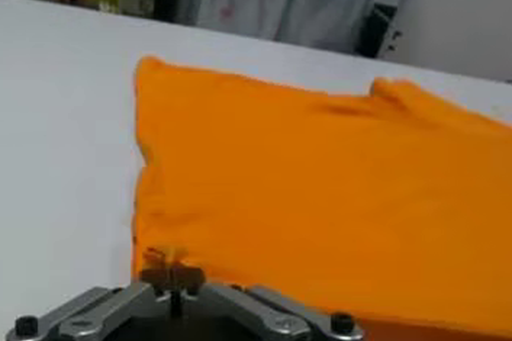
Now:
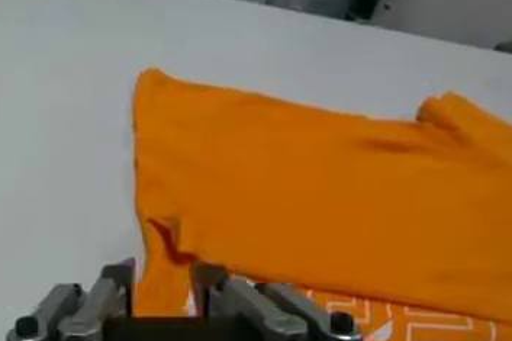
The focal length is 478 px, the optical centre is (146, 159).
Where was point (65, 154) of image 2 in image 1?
[79, 166]
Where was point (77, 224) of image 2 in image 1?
[90, 224]
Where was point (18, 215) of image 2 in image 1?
[35, 216]
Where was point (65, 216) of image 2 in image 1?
[79, 218]
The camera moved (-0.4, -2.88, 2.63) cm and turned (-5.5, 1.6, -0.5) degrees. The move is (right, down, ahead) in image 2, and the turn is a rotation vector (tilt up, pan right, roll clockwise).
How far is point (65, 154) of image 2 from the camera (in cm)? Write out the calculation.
Same point in image 1: (79, 166)
Lens distortion: small
Corrected for the turn = (79, 166) rotated by (5.5, -1.6, 0.5) degrees = (65, 119)
Shift in y = 119 - 154 = -35 px
Pixels from centre = 119 - 159 = -40 px
Depth = (focal length * move down - pixels from centre * move ahead) / shift = (478 * (-2.88) - (-40) * 2.63) / (-35) = (-1376.64 - (-105.2)) / (-35) = -1271.44 / (-35) = 36.3 cm
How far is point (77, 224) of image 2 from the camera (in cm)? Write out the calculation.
Same point in image 1: (90, 224)
Lens distortion: small
Corrected for the turn = (90, 224) rotated by (5.5, -1.6, 0.5) degrees = (77, 177)
Shift in y = 177 - 224 = -47 px
Pixels from centre = 177 - 159 = 18 px
Depth = (focal length * move down - pixels from centre * move ahead) / shift = (478 * (-2.88) - 18 * 2.63) / (-47) = (-1376.64 - 47.34) / (-47) = -1423.98 / (-47) = 30.3 cm
